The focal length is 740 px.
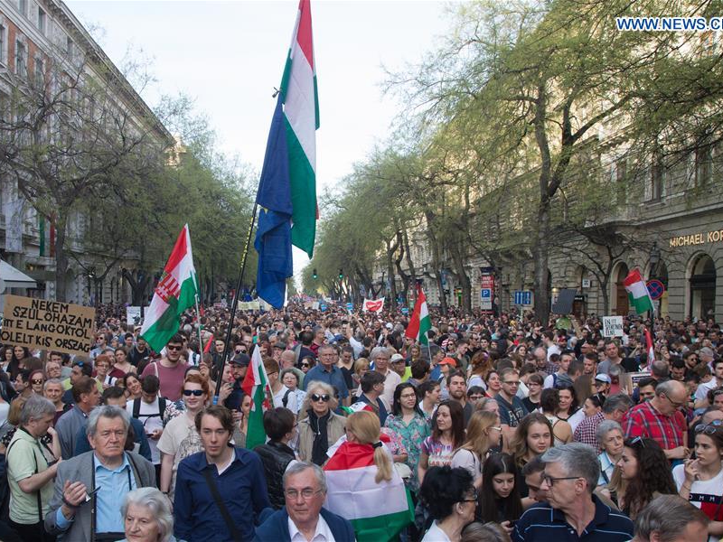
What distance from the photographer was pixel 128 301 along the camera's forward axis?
67668 mm

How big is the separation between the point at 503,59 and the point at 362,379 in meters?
12.9

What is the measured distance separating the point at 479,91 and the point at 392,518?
1754cm

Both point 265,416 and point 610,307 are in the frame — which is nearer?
point 265,416

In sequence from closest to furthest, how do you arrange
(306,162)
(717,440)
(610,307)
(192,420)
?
(717,440) → (192,420) → (306,162) → (610,307)

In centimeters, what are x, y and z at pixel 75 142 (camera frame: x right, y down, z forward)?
(-1050, -473, 2701)

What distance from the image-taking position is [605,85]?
1299cm

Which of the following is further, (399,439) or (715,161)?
(715,161)

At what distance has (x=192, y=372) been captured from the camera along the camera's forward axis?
6.49 meters

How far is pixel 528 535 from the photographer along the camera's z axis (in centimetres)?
382

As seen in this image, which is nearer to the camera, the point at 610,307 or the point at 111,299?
the point at 610,307

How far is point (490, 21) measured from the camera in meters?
23.1

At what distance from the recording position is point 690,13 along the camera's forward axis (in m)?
11.9

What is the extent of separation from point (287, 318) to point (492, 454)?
2730cm

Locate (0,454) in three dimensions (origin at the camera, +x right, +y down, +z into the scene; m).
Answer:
(-2.60, 1.33, 5.30)

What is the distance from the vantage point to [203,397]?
6.33 meters

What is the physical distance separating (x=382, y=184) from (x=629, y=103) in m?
24.8

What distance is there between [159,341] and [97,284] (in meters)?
33.5

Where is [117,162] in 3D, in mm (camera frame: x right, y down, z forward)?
(-8408, -3759, 25425)

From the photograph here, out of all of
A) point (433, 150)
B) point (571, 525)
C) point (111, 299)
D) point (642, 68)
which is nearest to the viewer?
point (571, 525)

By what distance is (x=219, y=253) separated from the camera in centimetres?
4704

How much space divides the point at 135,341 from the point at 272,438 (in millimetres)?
11707

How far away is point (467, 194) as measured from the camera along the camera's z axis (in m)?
33.4
